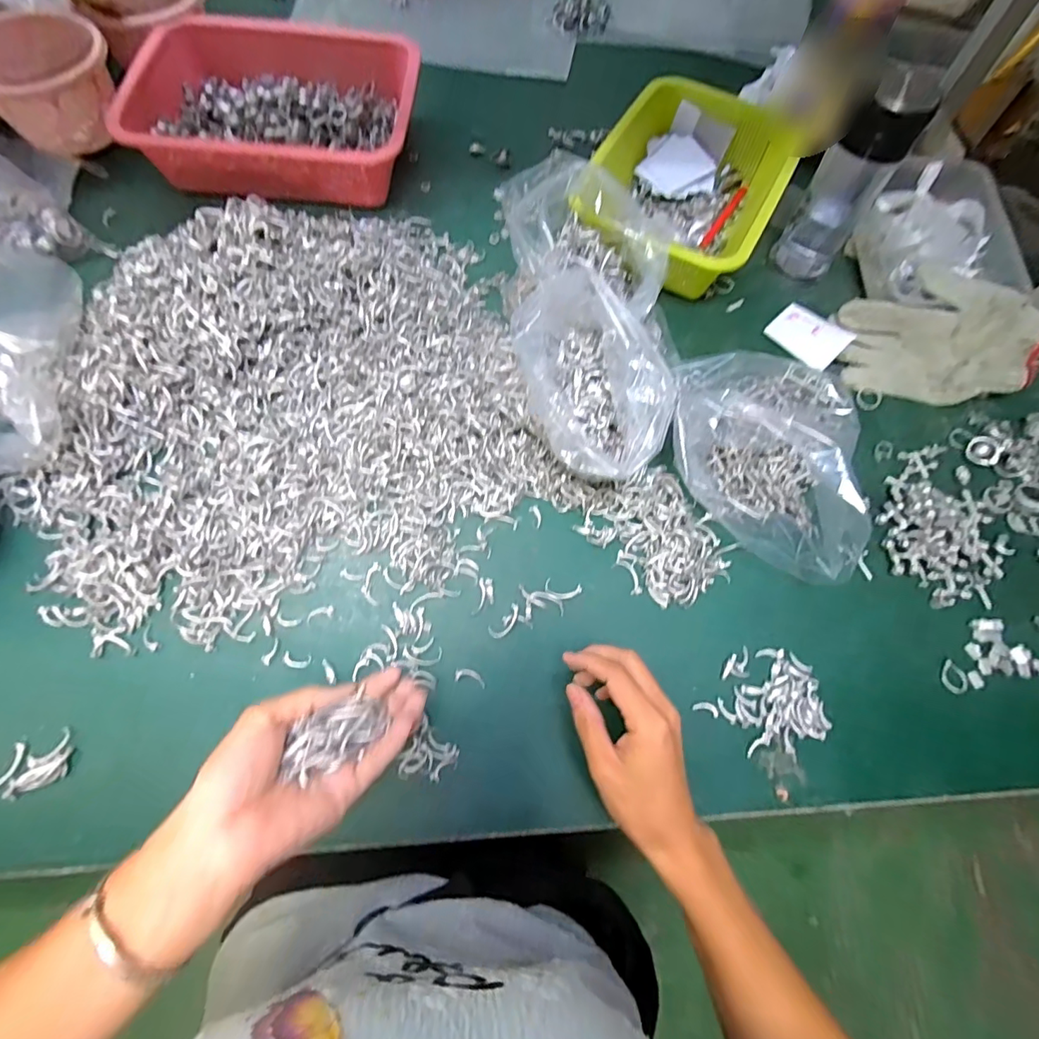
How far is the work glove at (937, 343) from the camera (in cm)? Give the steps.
Edges: (836, 322), (1038, 322)
Real span: about 20.6 cm
Span in the image = 1038 - 836 = 202 px
Focal length: about 540 px
Distance = focal length * real span / span in the image = 540 * 20.6 / 202 = 55.1 cm
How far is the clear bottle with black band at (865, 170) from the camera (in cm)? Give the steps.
Edges: (927, 66), (783, 274)
Real span: about 25.0 cm
Span in the image = sqrt((927 - 783)^2 + (274 - 66)^2) = 253 px
Distance = focal length * real span / span in the image = 540 * 25.0 / 253 = 53.4 cm
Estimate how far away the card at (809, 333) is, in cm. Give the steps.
Edges: (774, 317), (838, 357)
Real span: about 8.0 cm
Span in the image = sqrt((838 - 774)^2 + (357 - 317)^2) = 75 px
Distance = focal length * real span / span in the image = 540 * 8.0 / 75 = 57.6 cm
